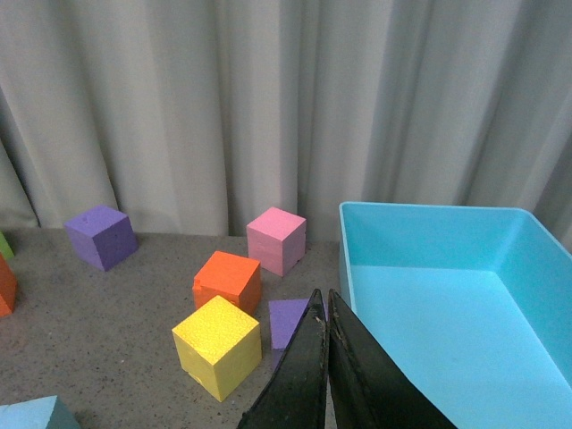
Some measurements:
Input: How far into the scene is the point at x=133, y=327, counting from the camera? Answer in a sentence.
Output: The point at x=133, y=327 lies at roughly 41.5 cm from the camera.
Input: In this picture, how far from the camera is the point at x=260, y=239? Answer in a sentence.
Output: Measured from the camera, the point at x=260, y=239 is 48.2 cm away.
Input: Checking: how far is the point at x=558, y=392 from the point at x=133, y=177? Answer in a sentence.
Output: The Euclidean distance from the point at x=558, y=392 to the point at x=133, y=177 measures 58.7 cm.
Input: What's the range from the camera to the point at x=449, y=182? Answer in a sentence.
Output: Looking through the camera, the point at x=449, y=182 is about 52.6 cm away.
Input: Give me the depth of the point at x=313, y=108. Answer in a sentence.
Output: The point at x=313, y=108 lies at roughly 50.1 cm from the camera.
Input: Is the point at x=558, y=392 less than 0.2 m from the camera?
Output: No.
